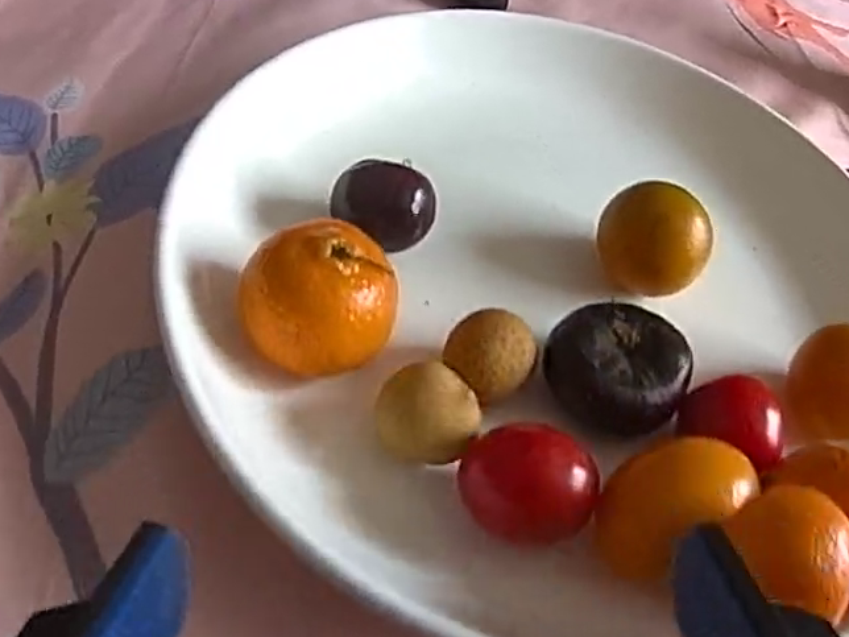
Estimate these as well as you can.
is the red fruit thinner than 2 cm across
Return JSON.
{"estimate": false}
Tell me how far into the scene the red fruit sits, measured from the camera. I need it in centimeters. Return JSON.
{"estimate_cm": 17.8}
